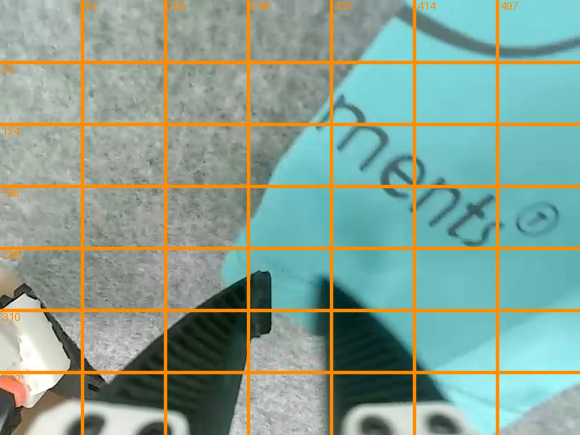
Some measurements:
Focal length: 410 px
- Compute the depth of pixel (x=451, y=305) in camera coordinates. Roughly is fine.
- ~6 inches
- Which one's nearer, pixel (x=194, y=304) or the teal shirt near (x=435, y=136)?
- The teal shirt near (x=435, y=136)
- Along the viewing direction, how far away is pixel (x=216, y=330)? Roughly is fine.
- ~4 inches
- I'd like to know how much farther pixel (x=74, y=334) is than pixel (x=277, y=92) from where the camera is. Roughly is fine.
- ~3 inches
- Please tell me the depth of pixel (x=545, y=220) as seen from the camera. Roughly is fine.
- ~5 inches
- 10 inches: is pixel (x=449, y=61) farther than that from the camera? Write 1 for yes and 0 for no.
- 0
